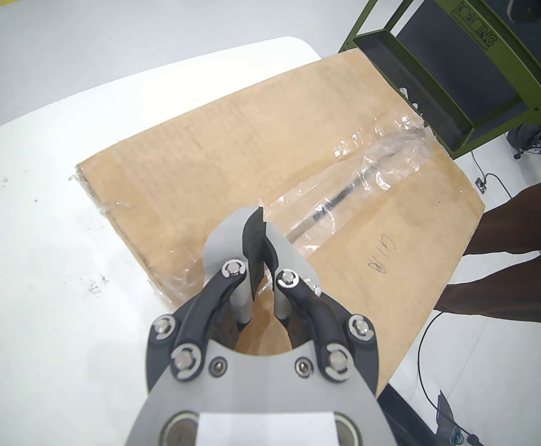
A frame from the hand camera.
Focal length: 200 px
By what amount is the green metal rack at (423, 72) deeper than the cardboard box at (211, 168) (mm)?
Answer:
Just about 776 mm.
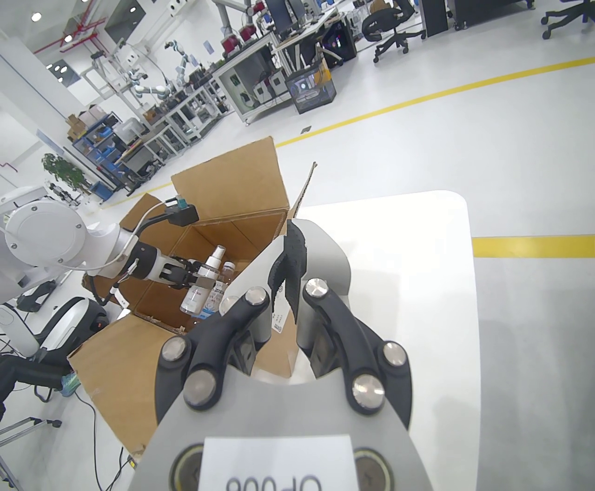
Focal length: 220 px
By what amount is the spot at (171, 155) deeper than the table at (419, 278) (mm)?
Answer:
Just about 4152 mm.
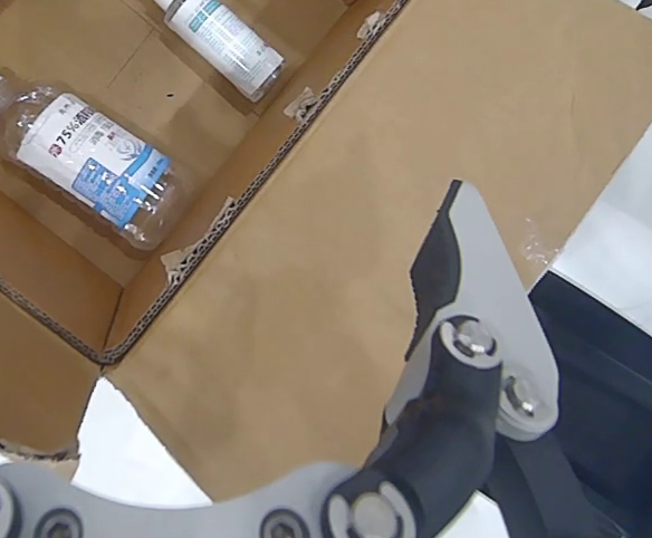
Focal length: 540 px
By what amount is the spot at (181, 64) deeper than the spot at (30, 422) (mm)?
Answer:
Just about 205 mm.
